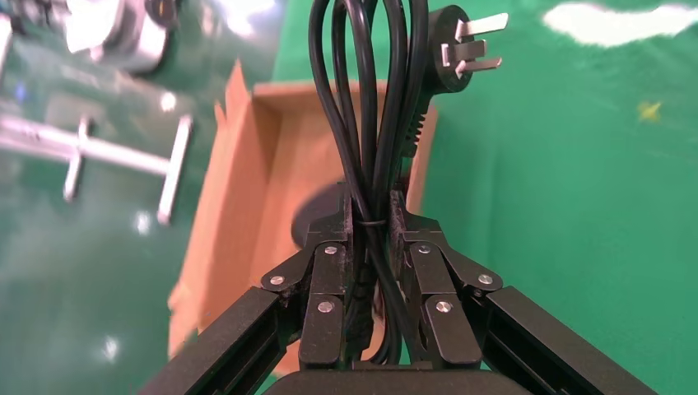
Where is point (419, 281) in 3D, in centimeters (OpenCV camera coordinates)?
(2.0, 2.4, 10.6)

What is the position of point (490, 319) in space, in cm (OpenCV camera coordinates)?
(4.0, 3.4, 10.2)

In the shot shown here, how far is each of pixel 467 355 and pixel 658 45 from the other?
0.979 feet

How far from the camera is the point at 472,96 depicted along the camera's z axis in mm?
312

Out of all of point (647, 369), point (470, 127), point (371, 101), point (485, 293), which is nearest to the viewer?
point (485, 293)

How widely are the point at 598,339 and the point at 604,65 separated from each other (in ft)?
0.658

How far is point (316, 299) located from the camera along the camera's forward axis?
97 mm

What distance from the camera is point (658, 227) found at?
23.8cm

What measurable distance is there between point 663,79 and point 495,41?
12.4 centimetres

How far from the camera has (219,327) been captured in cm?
8.9

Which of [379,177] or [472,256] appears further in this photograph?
[472,256]

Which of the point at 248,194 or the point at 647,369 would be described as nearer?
the point at 647,369

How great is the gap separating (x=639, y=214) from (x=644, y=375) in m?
0.105

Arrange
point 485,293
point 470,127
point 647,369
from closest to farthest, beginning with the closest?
point 485,293 → point 647,369 → point 470,127

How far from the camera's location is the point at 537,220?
0.896 ft

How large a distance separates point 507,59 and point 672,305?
8.48 inches

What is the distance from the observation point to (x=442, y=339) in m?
0.086

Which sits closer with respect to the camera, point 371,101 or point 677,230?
point 371,101

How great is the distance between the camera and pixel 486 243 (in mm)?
287

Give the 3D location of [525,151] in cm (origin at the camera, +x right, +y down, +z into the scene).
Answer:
(14.0, -4.1, 28.5)

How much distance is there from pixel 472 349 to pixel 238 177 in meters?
0.314

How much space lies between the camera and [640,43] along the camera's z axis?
259 millimetres

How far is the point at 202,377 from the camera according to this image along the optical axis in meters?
0.076
